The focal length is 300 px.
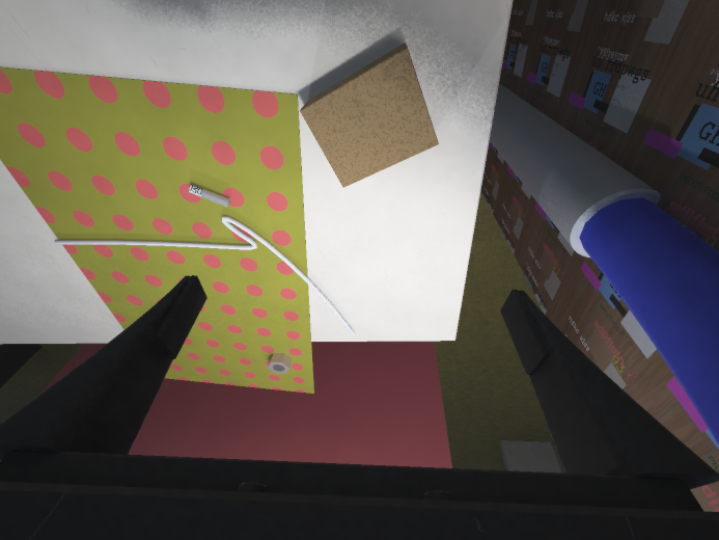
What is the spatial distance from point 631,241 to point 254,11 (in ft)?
1.254

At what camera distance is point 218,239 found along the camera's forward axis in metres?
0.404

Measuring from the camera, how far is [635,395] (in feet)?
1.142

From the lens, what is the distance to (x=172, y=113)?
30.2 cm

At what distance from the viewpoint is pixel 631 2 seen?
33.6 cm

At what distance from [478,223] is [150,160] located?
110.4cm

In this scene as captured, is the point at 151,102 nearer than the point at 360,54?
No

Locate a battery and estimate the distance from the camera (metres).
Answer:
(209,195), 0.350 metres

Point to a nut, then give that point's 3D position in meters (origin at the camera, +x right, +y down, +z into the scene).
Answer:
(279, 359), at (-0.151, 0.170, 0.565)

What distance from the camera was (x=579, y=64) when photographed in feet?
1.410

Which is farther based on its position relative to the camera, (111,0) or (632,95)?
(632,95)

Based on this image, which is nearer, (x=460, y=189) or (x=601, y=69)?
(x=460, y=189)

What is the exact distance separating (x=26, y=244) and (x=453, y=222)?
606mm

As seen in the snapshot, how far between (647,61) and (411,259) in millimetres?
318

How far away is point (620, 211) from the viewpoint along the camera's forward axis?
0.994 ft

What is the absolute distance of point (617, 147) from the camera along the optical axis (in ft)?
1.190

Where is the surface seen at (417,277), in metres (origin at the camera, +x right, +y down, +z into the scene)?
(0.082, 0.011, 0.428)

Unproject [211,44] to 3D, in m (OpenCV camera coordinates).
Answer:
(-0.130, -0.198, 0.264)

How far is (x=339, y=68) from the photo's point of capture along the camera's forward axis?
0.270m

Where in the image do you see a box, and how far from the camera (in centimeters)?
(371, 118), 26.2 centimeters
